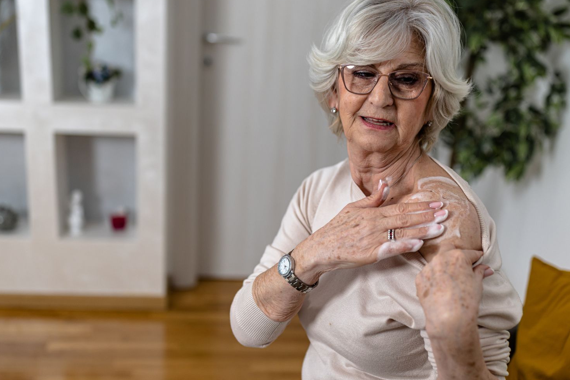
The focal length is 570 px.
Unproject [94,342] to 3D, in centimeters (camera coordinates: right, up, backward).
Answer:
(-78, -62, -238)

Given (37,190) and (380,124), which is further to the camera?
(37,190)

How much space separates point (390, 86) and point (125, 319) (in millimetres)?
1957

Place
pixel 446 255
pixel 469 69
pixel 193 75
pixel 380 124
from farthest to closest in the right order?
pixel 193 75, pixel 469 69, pixel 380 124, pixel 446 255

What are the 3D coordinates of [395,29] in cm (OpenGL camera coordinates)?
(20, 29, -99)

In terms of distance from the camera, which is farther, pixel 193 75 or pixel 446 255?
pixel 193 75

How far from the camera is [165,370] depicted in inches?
87.8

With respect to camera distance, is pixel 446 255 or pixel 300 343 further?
pixel 300 343

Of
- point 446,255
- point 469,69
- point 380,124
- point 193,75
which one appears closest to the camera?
point 446,255

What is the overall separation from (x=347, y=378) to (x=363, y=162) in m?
0.42

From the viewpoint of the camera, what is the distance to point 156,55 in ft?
7.77

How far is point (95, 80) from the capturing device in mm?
2456

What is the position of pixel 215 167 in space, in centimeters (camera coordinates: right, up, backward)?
(-35, 12, -289)

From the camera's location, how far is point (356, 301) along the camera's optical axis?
3.52 ft

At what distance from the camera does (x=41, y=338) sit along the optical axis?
2395 millimetres

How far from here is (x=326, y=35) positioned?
43.6 inches

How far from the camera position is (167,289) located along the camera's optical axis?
2.87 m

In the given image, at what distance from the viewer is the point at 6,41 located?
258 cm

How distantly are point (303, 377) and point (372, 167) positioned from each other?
0.49m

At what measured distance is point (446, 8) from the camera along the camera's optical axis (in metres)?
1.04

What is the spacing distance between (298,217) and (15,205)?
82.0 inches

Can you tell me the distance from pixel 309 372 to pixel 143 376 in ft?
3.90

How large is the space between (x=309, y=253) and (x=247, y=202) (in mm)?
1944
